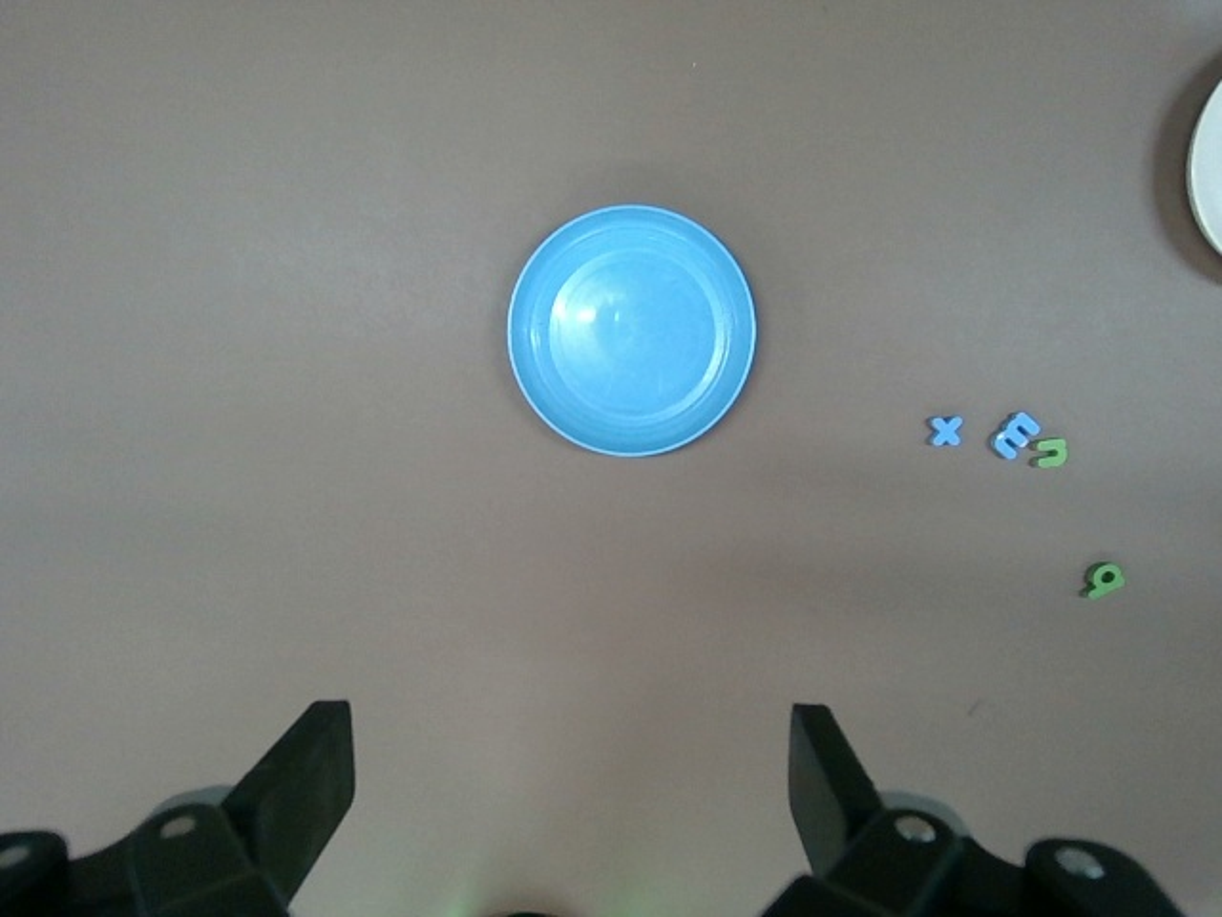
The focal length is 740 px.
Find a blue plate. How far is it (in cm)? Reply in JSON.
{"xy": [632, 331], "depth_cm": 61.3}
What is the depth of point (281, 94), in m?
0.60
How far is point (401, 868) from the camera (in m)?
0.70
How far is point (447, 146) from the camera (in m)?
0.60
